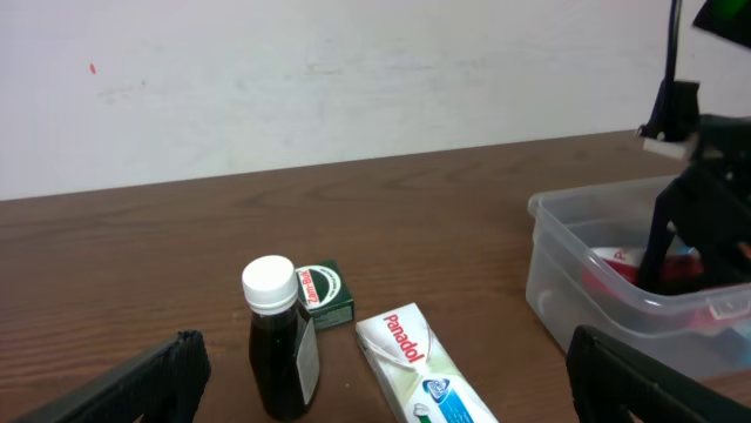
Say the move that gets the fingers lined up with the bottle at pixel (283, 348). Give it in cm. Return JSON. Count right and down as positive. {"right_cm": -5.4, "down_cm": 9.4}
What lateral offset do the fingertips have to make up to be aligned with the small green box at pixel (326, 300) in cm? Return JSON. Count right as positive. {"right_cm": -4.2}
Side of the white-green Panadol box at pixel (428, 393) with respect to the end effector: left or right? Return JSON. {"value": "right"}
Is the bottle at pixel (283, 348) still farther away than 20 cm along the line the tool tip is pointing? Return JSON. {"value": false}
